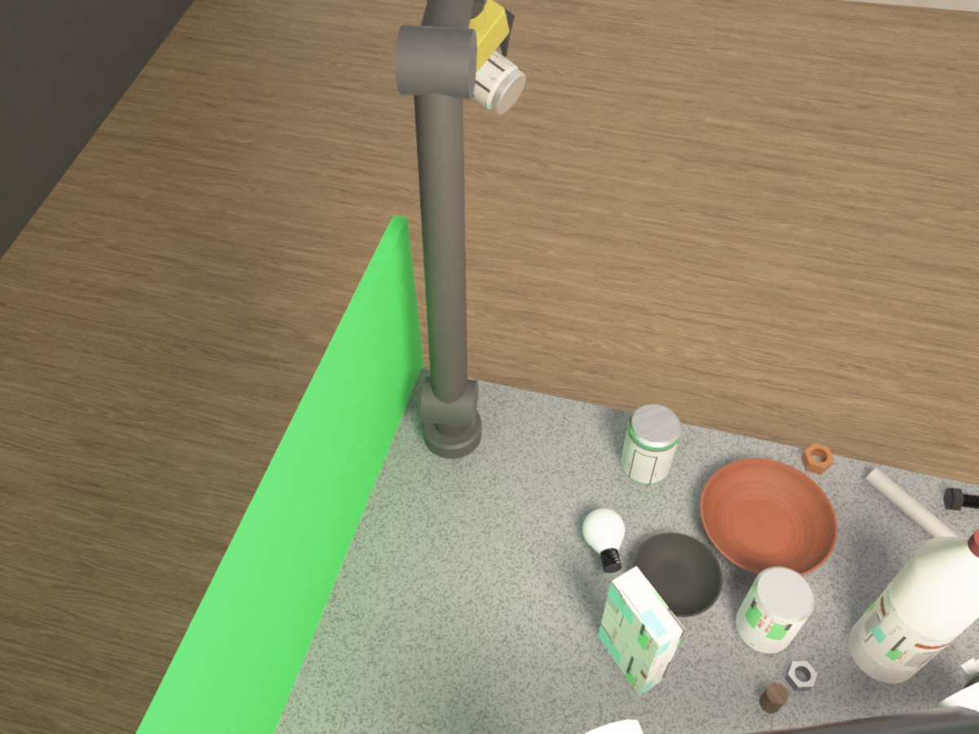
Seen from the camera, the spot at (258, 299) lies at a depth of two hundred seventy-two centimetres.
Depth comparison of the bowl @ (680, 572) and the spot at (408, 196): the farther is the spot at (408, 196).
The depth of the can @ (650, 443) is one hundred twenty centimetres.
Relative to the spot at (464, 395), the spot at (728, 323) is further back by one hundred forty centimetres.
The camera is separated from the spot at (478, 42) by one hundred twenty-one centimetres.
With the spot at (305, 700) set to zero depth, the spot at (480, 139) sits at two hundred ten centimetres.
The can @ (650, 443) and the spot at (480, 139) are two hundred twenty-three centimetres apart.
